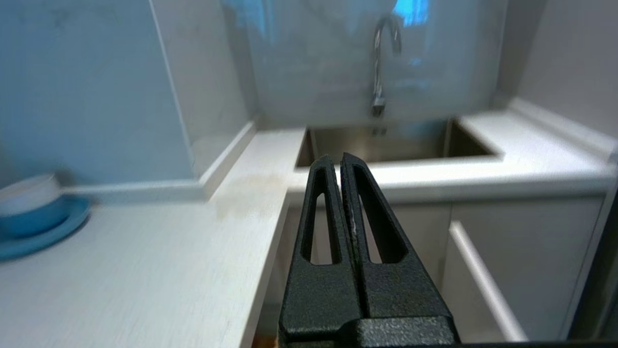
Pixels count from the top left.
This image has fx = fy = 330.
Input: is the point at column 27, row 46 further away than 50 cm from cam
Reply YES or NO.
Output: YES
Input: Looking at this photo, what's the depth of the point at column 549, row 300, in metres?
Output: 0.837 m
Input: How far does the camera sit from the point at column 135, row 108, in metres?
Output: 0.681 m
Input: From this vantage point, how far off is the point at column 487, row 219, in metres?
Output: 0.749 m
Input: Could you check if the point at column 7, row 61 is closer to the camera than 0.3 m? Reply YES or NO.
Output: NO
